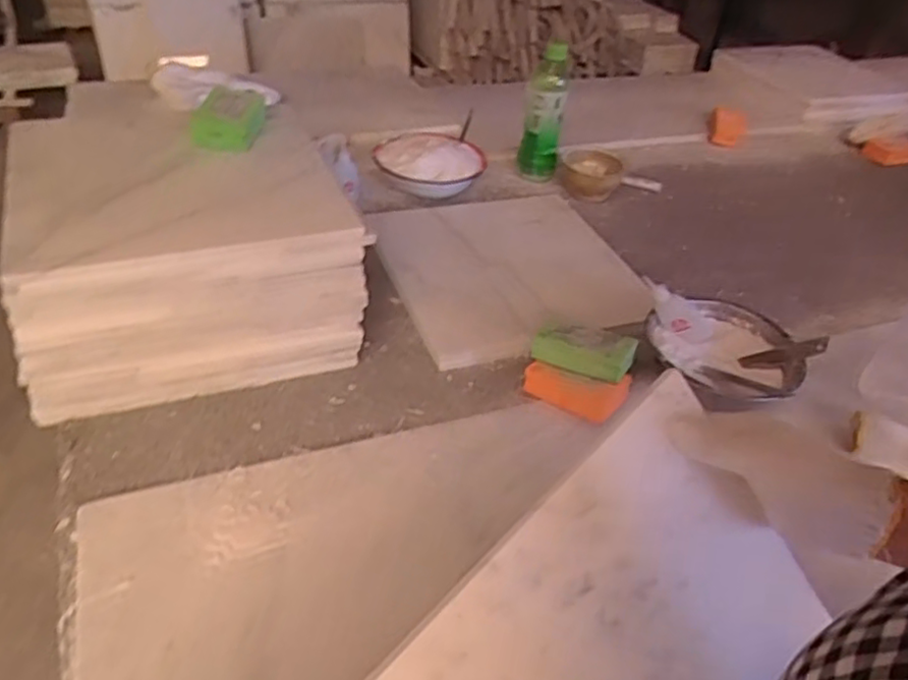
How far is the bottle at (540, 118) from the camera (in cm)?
105.5
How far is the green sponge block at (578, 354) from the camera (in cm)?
71.6
